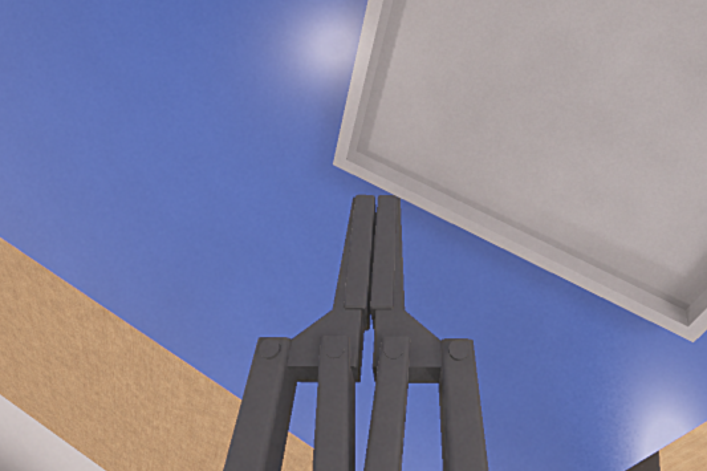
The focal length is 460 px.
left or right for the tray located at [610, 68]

Right.

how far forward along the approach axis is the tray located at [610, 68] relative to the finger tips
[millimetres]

81 mm.

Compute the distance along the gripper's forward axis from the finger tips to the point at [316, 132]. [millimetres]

117 mm.

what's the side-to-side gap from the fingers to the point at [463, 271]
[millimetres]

41 mm to the right.

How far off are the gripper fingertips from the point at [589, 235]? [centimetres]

14.3 cm.

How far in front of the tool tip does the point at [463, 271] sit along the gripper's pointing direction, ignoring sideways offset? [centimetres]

5.6 cm.

